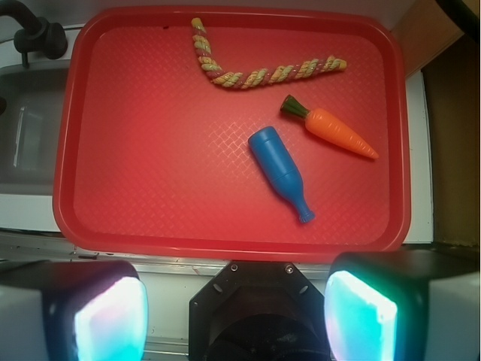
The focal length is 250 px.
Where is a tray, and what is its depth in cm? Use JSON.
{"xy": [225, 241], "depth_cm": 28.7}
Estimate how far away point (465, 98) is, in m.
0.241
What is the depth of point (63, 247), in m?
0.296
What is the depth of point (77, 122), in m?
0.297
